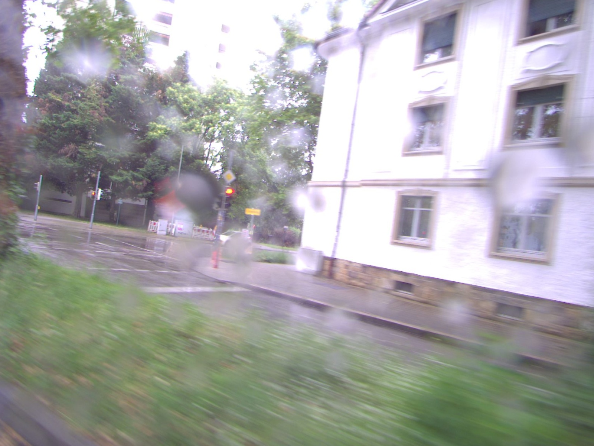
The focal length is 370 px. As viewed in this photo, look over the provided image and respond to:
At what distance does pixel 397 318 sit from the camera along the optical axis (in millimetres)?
8845

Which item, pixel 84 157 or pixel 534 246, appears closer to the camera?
pixel 534 246

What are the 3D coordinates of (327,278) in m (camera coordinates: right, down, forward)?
(1.25, 2.18, 15.00)

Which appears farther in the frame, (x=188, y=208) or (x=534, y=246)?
(x=188, y=208)

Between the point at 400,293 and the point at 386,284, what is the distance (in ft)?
1.72

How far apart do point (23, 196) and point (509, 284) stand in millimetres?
11505

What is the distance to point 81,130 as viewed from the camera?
3175 centimetres

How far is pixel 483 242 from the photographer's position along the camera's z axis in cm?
1098

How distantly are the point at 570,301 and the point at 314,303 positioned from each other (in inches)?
248

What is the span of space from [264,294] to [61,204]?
44973 mm

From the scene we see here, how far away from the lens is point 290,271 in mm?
15738

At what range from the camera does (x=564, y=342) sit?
8.78 meters

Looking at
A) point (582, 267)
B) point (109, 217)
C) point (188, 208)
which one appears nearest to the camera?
point (582, 267)

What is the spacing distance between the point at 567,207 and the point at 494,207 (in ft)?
5.50

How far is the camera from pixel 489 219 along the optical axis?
10923 mm

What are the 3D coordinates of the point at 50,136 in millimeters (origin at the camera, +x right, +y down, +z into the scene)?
(-22237, -7490, 32006)

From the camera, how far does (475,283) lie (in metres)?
11.0

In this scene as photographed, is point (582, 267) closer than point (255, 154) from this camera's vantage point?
Yes

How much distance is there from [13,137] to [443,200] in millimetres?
11097

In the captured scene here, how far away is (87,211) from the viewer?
1834 inches

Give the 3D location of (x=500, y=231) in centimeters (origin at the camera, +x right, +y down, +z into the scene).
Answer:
(581, 25, 1083)

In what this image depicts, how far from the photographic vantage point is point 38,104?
588 cm

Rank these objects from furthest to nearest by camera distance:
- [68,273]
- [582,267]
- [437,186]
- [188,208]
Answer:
1. [188,208]
2. [437,186]
3. [582,267]
4. [68,273]
